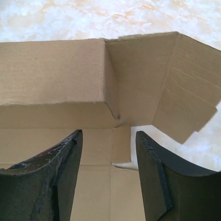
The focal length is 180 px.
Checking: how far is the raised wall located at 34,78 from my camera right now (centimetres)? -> 13.5 cm
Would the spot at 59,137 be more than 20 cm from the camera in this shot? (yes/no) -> yes
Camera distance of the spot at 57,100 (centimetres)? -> 12.6 cm
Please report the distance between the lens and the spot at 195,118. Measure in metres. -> 0.214 m
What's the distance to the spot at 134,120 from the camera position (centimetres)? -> 28.7 cm
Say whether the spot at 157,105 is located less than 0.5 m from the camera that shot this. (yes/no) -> yes
